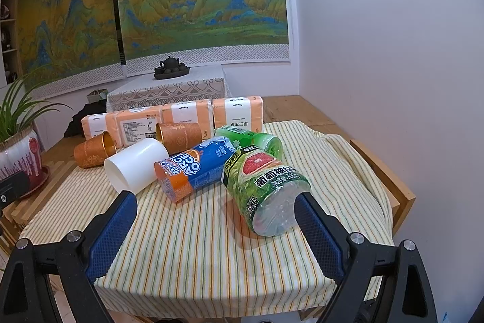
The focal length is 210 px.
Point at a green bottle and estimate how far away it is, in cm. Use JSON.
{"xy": [240, 137], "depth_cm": 35.7}
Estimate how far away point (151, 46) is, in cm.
165.3
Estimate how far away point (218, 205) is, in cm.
29.4
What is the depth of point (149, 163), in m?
0.32
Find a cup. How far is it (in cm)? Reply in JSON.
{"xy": [130, 171], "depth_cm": 29.0}
